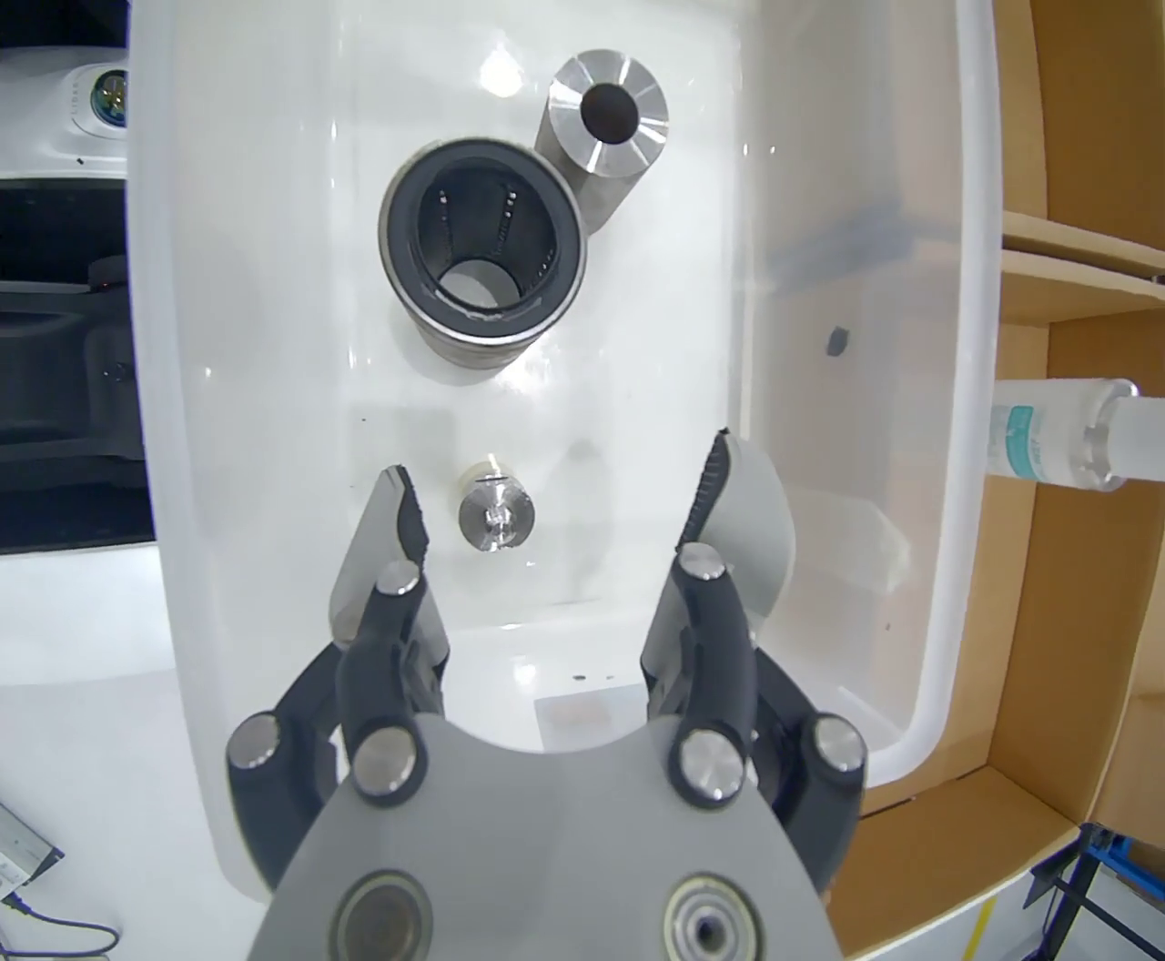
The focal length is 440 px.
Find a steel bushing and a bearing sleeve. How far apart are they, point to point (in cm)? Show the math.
Steel bushing: pixel (609, 119), depth ≈ 13.0 cm
Bearing sleeve: pixel (482, 249), depth ≈ 15.9 cm
Difference in the image plane ≈ 5.2 cm
Depth difference = 15.9 − 13.0 = 2.9 cm
Total distance = √(difference in the image plane² + depth difference²) = √(5.2² + 2.9²) = 6.0 cm
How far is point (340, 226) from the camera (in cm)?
15.9
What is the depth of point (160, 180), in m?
0.08
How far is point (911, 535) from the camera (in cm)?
12.5
